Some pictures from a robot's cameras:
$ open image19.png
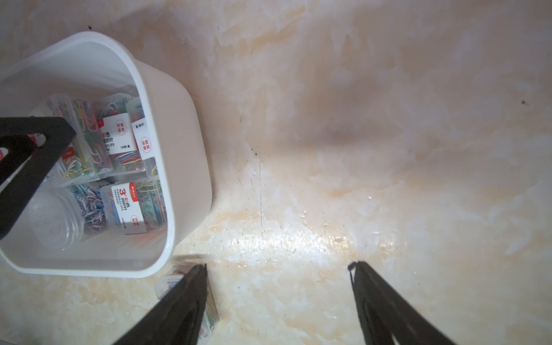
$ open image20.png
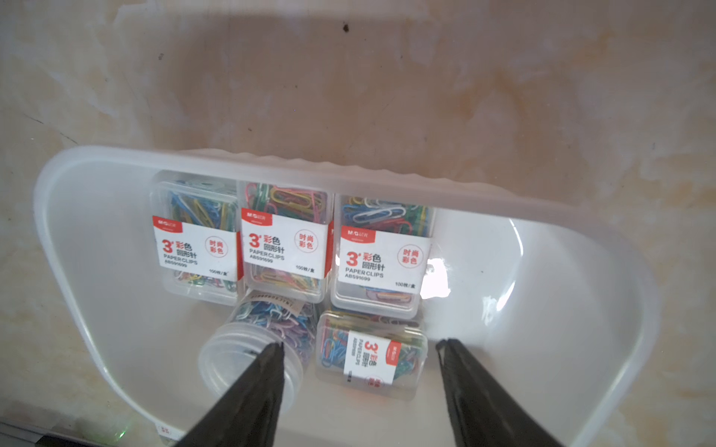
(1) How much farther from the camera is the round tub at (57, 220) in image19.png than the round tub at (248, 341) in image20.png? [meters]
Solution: 0.049 m
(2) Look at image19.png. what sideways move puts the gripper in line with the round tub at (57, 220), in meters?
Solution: Left: 0.214 m
